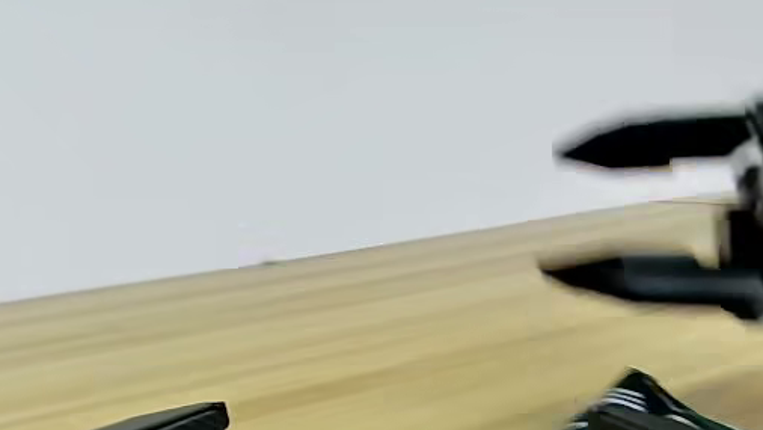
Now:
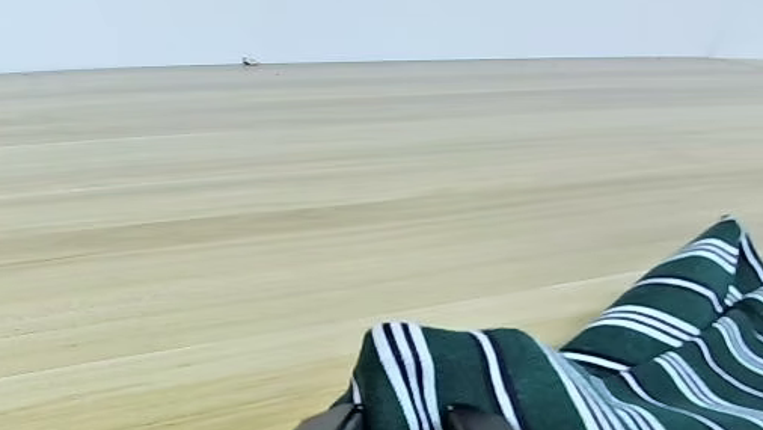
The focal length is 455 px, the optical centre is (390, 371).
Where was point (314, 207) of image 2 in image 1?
[326, 380]
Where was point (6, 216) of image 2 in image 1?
[90, 416]
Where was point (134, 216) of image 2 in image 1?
[188, 404]
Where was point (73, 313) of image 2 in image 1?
out of view
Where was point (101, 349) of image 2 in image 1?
out of view
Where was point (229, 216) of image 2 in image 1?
[261, 396]
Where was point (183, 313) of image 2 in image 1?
out of view
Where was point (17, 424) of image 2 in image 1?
out of view
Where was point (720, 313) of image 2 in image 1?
out of view
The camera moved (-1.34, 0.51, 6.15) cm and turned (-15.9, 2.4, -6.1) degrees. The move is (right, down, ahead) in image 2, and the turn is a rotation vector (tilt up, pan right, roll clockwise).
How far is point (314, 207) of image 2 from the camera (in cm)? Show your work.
In image 1: (326, 380)
Lens distortion: small
Without the rotation = (326, 380) rotated by (15.9, -2.4, 6.1) degrees = (310, 243)
Shift in y = 243 - 207 = 36 px
Pixels from centre = 243 - 371 = -128 px
Depth = (focal length * move down - pixels from centre * move ahead) / shift = (455 * 0.51 - (-128) * 6.15) / 36 = (232.05 - (-787.2)) / 36 = 1019.25 / 36 = 28.3 cm
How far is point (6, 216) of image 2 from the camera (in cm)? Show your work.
In image 1: (90, 416)
Lens distortion: small
Without the rotation = (90, 416) rotated by (15.9, -2.4, 6.1) degrees = (59, 253)
Shift in x = 59 - 6 = 53 px
Pixels from centre = 59 - 390 = -331 px
Depth = (focal length * move right - pixels from centre * move ahead) / shift = (455 * (-1.34) - (-331) * 6.15) / 53 = (-609.7 - (-2035.65)) / 53 = 1425.95 / 53 = 26.9 cm
